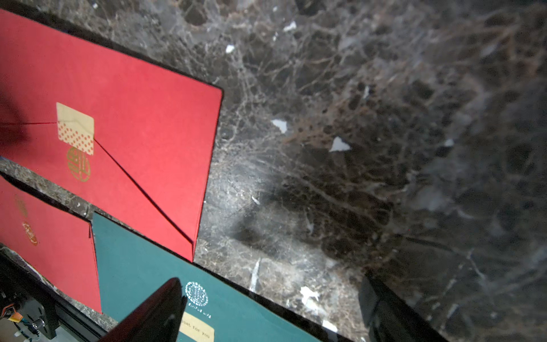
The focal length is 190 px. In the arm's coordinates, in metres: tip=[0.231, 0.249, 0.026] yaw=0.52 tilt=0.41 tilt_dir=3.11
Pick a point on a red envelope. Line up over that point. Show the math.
Red envelope: at (132, 160)
Going straight down, the gripper lands at: (282, 262)
Gap right in the image ≈ -0.106 m
Gap up in the image ≈ 0.048 m
Image right, in the arm's axes = (cos(yaw), sin(yaw)) = (cos(0.52), sin(0.52)) = (0.868, 0.497)
Image up, in the arm's axes = (-sin(yaw), cos(yaw)) = (-0.497, 0.868)
Move = gap right × image right + gap up × image up = -0.106 × (0.868, 0.497) + 0.048 × (-0.497, 0.868) = (-0.116, -0.011) m
New position = tip + move = (0.231, 0.249) + (-0.116, -0.011) = (0.115, 0.238) m
Distance to move = √((-0.116)² + (-0.011)²) = 0.117 m
Lined up already (within 0.02 m)? 0.117 ≥ 0.02, so no
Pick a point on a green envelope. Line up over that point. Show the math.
Green envelope: at (135, 266)
Going straight down, the gripper lands at: (282, 262)
Gap right in the image ≈ -0.129 m
Gap up in the image ≈ -0.038 m
Image right, in the arm's axes = (cos(yaw), sin(yaw)) = (cos(0.52), sin(0.52)) = (0.868, 0.497)
Image up, in the arm's axes = (-sin(yaw), cos(yaw)) = (-0.497, 0.868)
Move = gap right × image right + gap up × image up = -0.129 × (0.868, 0.497) + (-0.038) × (-0.497, 0.868) = (-0.093, -0.097) m
New position = tip + move = (0.231, 0.249) + (-0.093, -0.097) = (0.138, 0.152) m
Distance to move = √((-0.093)² + (-0.097)²) = 0.134 m
Lined up already (within 0.02 m)? 0.134 ≥ 0.02, so no
